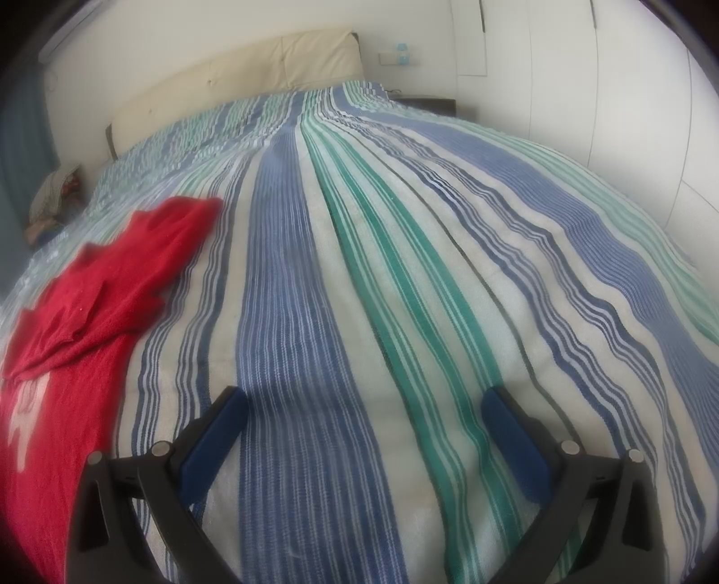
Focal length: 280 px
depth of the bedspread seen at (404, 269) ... 14cm
